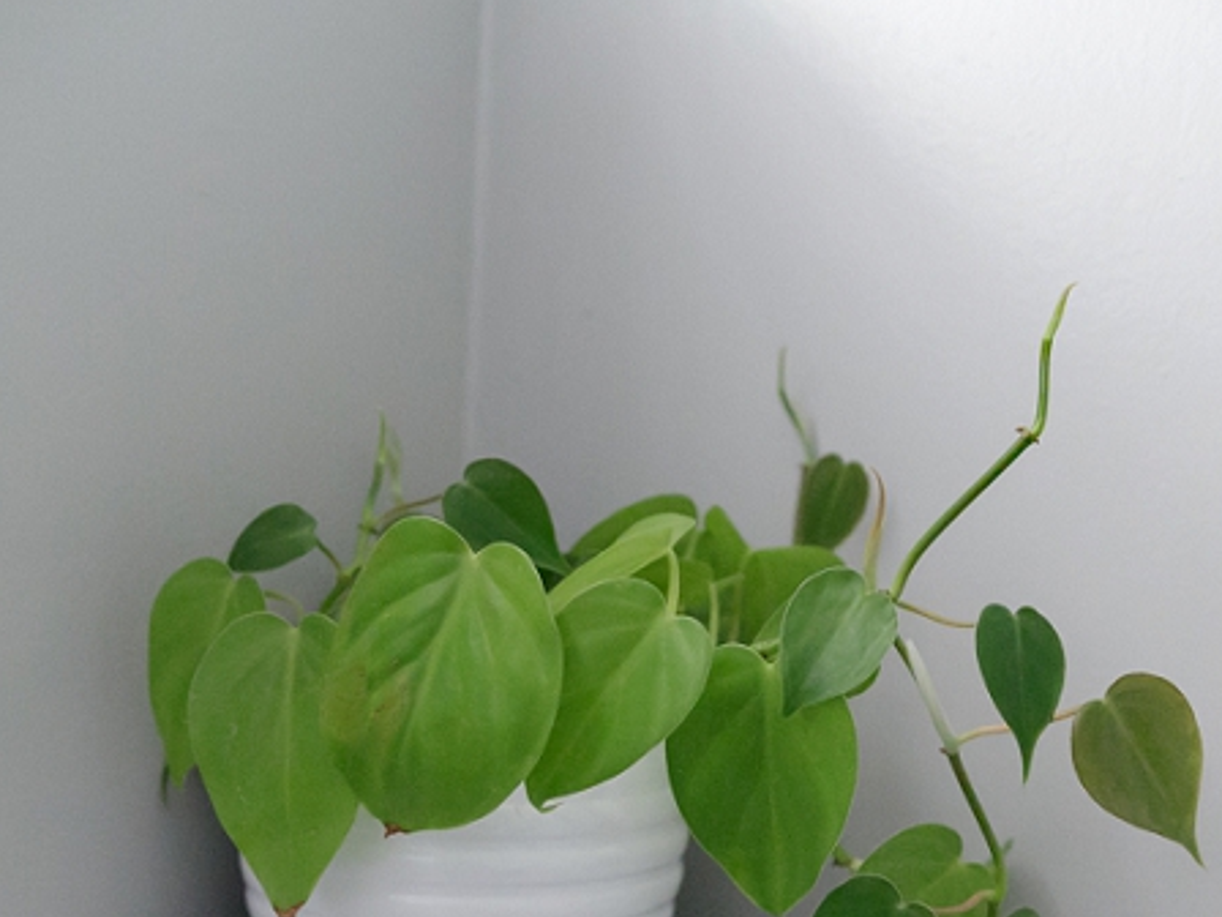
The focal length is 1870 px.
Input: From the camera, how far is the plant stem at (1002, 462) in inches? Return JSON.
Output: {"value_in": 23.1}
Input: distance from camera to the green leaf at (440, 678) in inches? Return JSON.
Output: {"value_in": 22.1}
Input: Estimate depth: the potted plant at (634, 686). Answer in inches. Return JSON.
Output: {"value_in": 22.6}
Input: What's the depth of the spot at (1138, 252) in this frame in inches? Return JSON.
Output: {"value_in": 28.9}
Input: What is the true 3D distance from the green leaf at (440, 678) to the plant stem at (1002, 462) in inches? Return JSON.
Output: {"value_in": 7.4}
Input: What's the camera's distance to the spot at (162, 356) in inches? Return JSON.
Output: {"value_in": 27.7}
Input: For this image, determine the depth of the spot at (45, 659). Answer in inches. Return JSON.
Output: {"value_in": 26.3}
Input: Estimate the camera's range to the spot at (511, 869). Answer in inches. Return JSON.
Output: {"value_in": 25.4}
